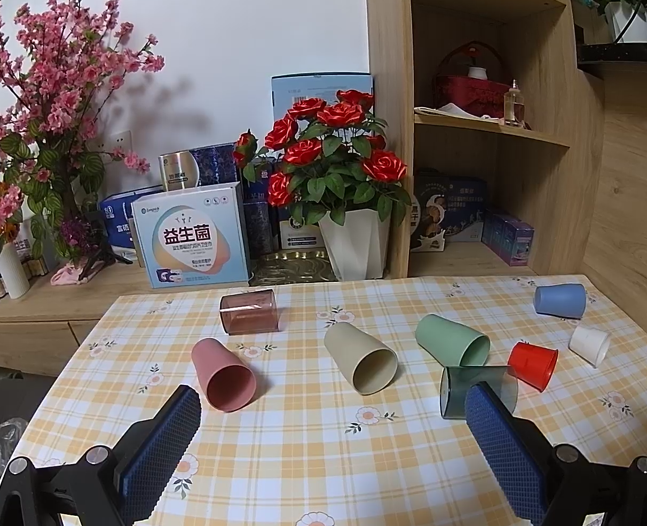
depth of point column 212, row 407
Give it in mm.
400 mm

Please tell me the depth of point column 462, row 405 as seen from the camera. Give it in mm.
337 mm

what's the gap in depth from point column 144, row 441 to point column 472, row 509
Give it in mm.
172 mm

Compute the depth of point column 289, row 25 in camera coordinates. Give it in mm.
780 mm

